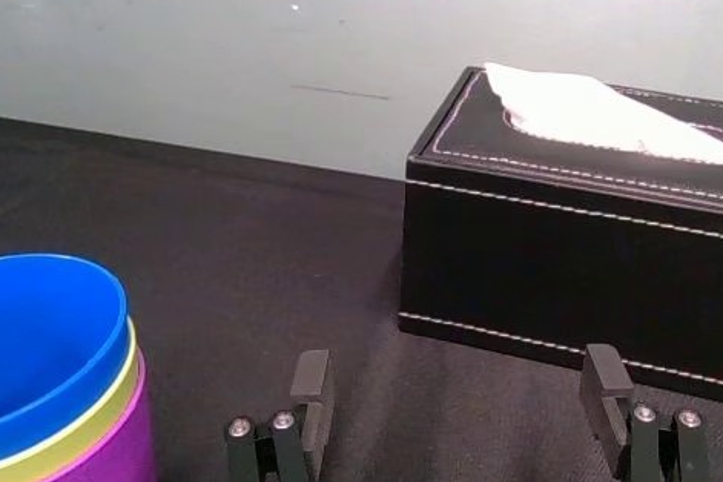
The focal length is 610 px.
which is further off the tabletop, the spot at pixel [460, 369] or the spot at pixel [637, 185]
the spot at pixel [637, 185]
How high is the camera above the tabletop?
about 207 millimetres
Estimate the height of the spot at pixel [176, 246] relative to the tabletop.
about 0 millimetres
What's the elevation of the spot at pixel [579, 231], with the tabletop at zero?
about 76 millimetres
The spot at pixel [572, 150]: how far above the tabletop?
about 94 millimetres
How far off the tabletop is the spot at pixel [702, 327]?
about 41 millimetres
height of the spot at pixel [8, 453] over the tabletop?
about 96 millimetres
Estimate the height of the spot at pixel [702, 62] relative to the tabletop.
about 36 millimetres
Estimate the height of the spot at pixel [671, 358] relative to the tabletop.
about 20 millimetres
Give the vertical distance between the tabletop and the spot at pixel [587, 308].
about 38 millimetres
